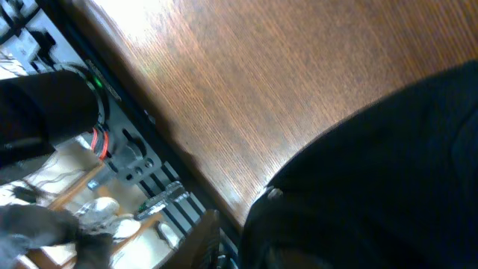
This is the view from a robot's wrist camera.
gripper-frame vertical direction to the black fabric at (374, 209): down
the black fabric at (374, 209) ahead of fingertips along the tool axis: 8.6 centimetres
